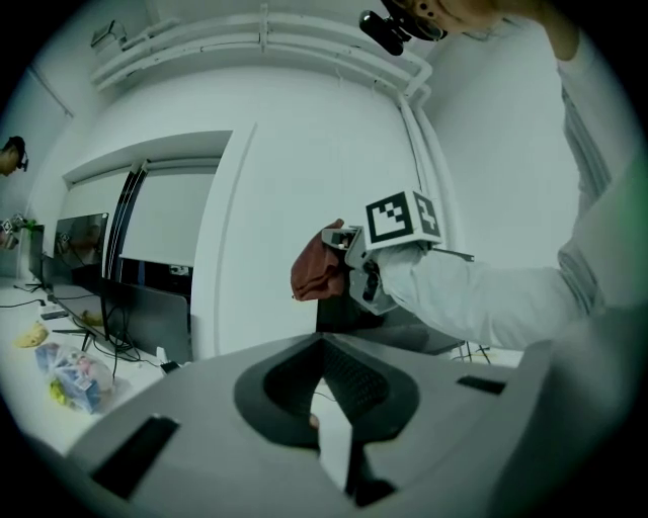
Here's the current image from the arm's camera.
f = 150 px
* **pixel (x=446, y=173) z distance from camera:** 78.6 centimeters.
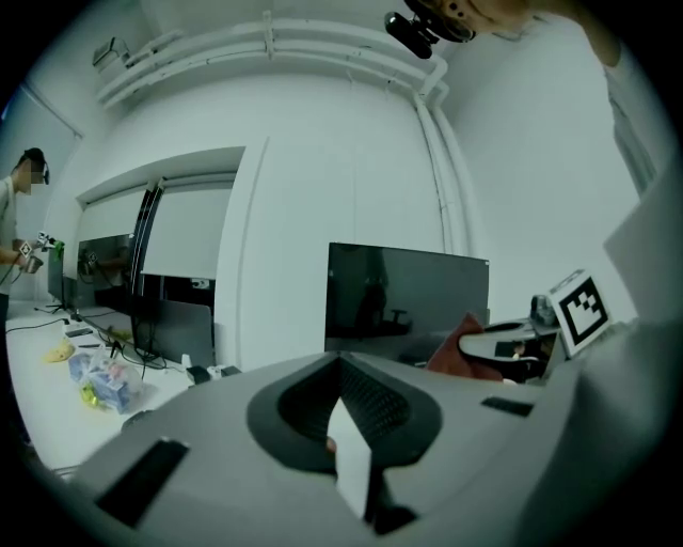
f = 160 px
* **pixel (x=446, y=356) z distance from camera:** 19.1 centimeters.
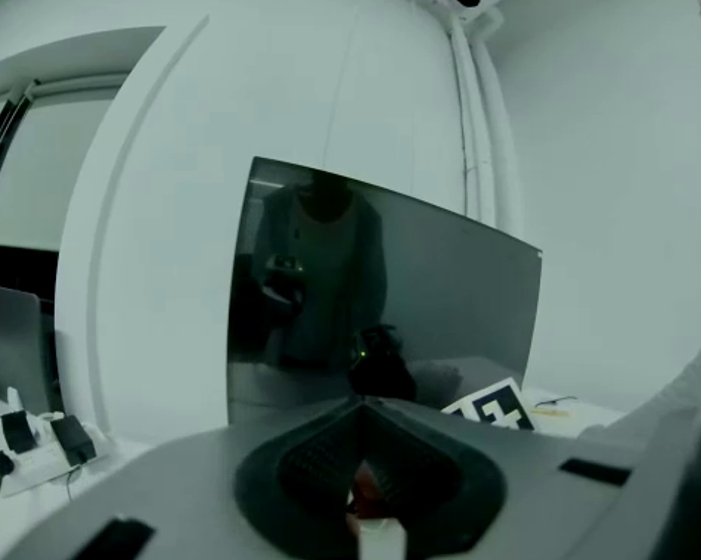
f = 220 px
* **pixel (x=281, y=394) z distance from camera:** 25.3 centimeters.
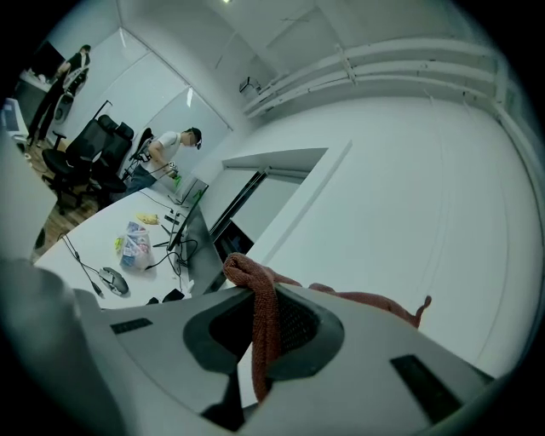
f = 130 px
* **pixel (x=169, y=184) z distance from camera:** 184.0 centimeters.
